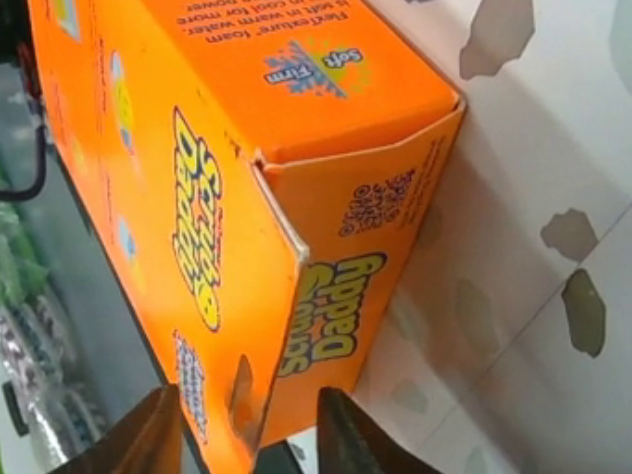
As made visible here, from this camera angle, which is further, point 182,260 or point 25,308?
point 25,308

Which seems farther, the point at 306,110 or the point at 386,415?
the point at 386,415

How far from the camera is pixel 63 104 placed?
0.209m

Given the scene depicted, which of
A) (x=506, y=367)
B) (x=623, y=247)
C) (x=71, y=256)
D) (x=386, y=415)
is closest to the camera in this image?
(x=623, y=247)

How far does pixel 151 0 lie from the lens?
0.436ft

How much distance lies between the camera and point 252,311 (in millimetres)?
123

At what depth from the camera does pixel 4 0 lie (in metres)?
0.402

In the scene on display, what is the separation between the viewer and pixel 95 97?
17.7 cm

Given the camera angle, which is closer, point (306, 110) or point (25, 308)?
point (306, 110)

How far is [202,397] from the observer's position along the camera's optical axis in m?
0.165

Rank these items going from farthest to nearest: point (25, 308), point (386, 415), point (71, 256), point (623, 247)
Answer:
point (25, 308) > point (71, 256) > point (386, 415) > point (623, 247)

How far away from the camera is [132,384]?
44.8cm

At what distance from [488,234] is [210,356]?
0.198ft

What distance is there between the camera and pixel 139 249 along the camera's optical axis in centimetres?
17.8

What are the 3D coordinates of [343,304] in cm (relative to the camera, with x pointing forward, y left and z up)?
(15.4, -0.6, -1.4)

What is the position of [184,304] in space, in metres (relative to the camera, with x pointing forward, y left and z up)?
(0.157, 0.029, -0.015)

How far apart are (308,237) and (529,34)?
4.6 centimetres

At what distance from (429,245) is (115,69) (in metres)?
0.075

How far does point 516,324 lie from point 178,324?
7.6cm

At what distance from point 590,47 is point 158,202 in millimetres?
88

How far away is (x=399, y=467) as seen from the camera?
0.319 feet

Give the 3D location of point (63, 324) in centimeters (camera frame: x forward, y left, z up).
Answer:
(63.2, 22.6, -7.8)

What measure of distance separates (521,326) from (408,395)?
46 millimetres
